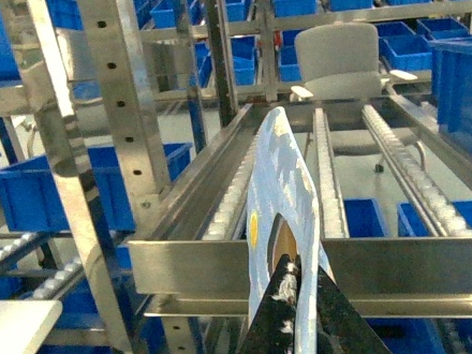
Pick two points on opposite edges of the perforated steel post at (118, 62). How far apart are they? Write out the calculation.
Real size ≈ 6.8 cm
Endpoints: (96, 68), (145, 57)
Size in pixels = √((145 - 96)² + (68 - 57)²) = 50 px
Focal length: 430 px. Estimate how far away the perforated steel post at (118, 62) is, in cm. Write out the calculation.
Distance = focal length × real size / size in pixels = 430 × 6.8 / 50 = 58.5 cm
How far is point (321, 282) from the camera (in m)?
0.083
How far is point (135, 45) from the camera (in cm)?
56.8
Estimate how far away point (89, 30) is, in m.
0.530
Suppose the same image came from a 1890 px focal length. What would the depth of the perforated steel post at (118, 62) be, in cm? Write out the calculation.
Distance = focal length × real size / size in pixels = 1890 × 6.8 / 50 = 257.0 cm
